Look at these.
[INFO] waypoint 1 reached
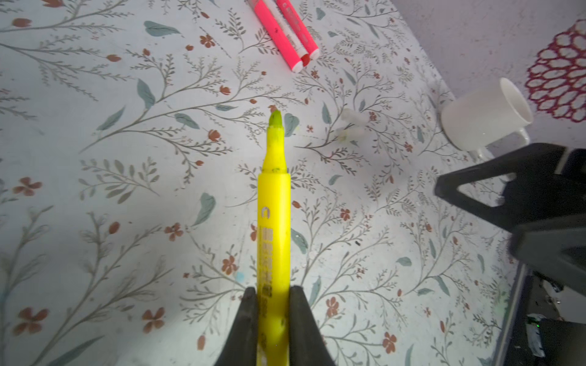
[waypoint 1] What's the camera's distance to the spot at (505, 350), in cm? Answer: 26.4 centimeters or so.
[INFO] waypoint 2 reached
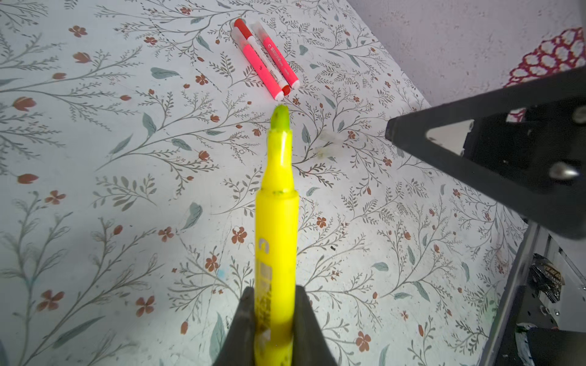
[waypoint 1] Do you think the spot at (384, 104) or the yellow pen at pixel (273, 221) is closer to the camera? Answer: It looks like the yellow pen at pixel (273, 221) is nearer.
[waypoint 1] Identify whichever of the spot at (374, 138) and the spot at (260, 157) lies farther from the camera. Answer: That's the spot at (374, 138).
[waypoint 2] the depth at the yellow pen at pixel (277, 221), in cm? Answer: It's roughly 6.6 centimeters from the lens.
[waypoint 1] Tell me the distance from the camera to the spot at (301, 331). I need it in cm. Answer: It's about 6.5 centimeters away.
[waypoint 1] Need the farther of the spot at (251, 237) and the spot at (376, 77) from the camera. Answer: It's the spot at (376, 77).
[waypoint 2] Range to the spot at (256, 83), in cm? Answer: About 31.2 centimeters from the camera.
